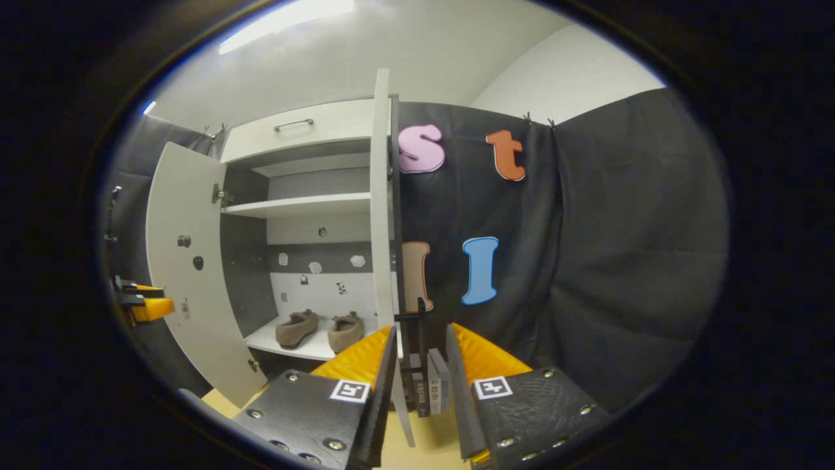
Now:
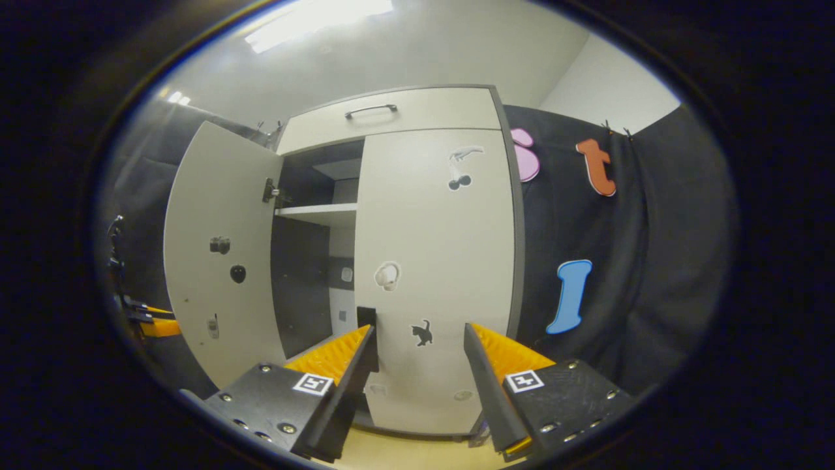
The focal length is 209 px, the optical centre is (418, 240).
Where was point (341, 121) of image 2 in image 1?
[271, 134]
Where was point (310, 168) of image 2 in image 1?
[248, 171]
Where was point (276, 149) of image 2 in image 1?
[220, 158]
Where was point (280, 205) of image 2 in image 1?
[225, 204]
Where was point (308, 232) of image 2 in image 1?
[248, 224]
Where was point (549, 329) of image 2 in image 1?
[464, 300]
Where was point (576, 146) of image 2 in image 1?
[487, 137]
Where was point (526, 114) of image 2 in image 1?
[443, 111]
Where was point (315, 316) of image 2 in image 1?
[261, 298]
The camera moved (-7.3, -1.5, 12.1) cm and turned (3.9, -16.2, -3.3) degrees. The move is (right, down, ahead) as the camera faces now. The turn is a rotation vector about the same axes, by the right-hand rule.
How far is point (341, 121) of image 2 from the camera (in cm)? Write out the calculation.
Match in image 1: (271, 134)
Lens distortion: too large to triangulate
Depth by eye ~ 35.6 cm
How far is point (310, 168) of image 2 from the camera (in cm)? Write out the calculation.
Match in image 1: (248, 171)
Lens distortion: too large to triangulate
Depth by eye ~ 49.6 cm
